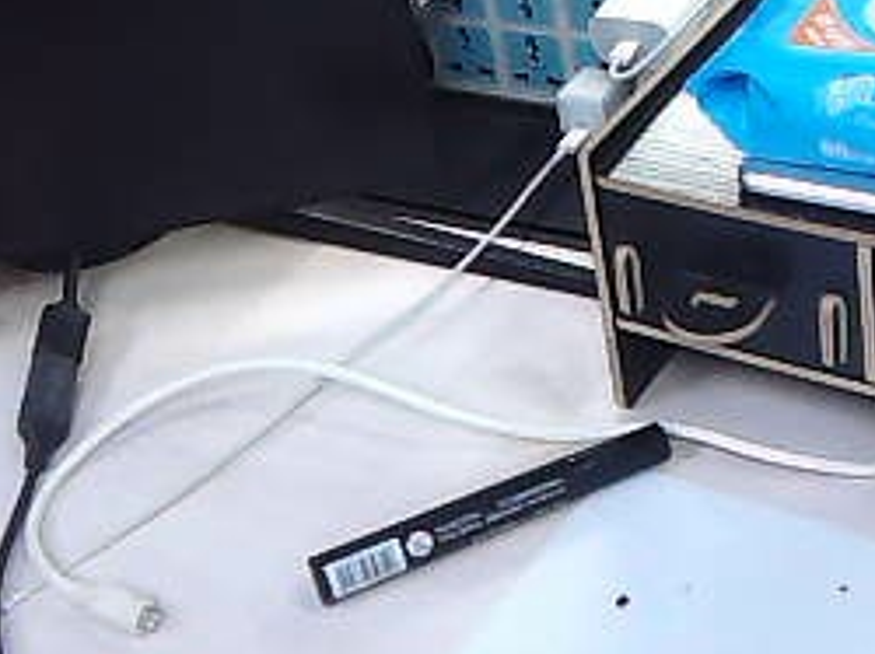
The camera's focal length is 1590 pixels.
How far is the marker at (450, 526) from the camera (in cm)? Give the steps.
Real size ≈ 13.8 cm
Endpoints: (317, 582), (667, 438)
Size in the image = √((667 − 317)² + (582 − 438)²) = 378 px
Distance from the camera = focal length × real size / size in the image = 1590 × 13.8 / 378 = 58.0 cm
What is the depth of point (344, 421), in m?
0.647
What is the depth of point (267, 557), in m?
0.585
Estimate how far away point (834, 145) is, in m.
0.523
